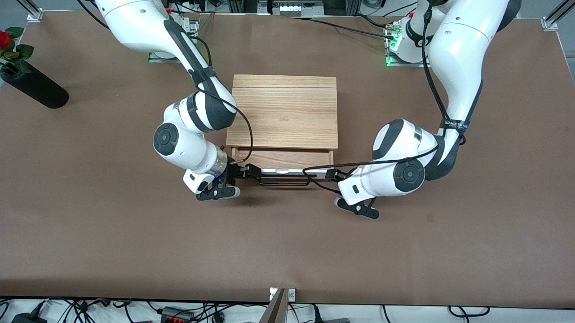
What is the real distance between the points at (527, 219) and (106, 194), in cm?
151.7
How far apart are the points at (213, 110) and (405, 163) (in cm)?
42.2
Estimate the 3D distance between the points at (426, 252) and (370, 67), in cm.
76.8
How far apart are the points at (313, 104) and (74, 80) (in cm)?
103.8
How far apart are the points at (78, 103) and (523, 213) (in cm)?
175.8
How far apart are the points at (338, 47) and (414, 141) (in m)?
0.81
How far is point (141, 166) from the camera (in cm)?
111.2
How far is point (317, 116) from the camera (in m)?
0.94
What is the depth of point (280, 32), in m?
1.31
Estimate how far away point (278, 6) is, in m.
2.22
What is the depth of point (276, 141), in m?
0.91
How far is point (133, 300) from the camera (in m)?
0.97
